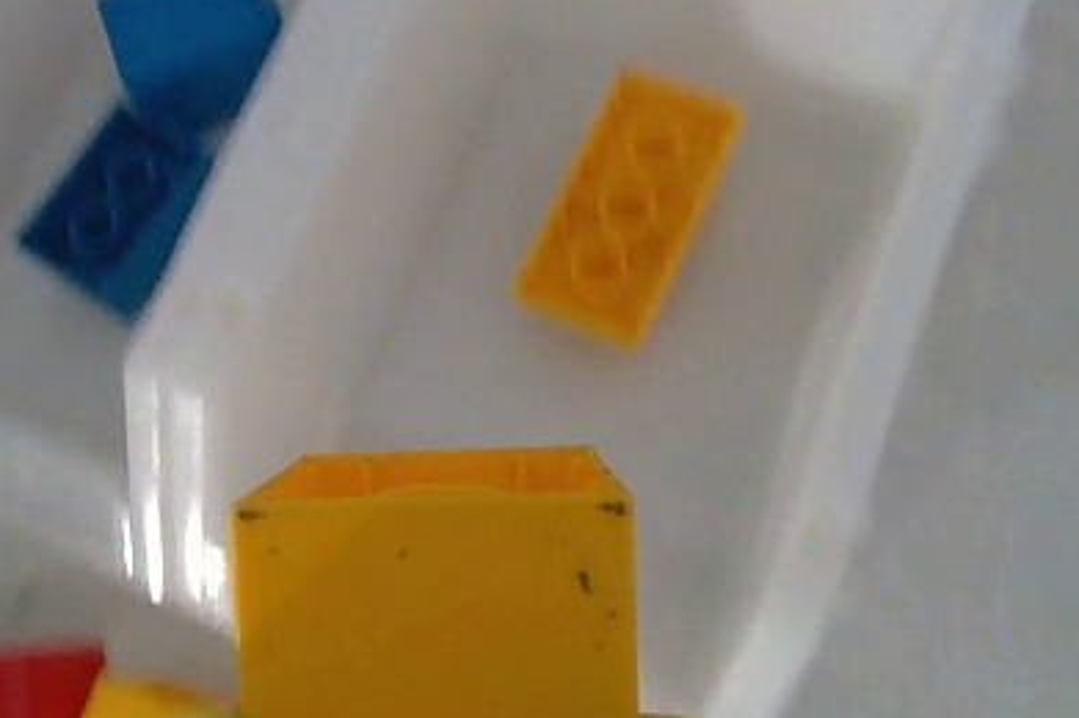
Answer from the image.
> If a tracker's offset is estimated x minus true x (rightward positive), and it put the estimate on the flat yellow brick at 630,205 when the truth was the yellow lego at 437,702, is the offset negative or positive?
Positive
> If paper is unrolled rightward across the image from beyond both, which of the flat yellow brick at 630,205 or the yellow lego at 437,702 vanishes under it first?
The yellow lego
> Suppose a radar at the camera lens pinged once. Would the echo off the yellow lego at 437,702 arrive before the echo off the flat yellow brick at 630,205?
Yes
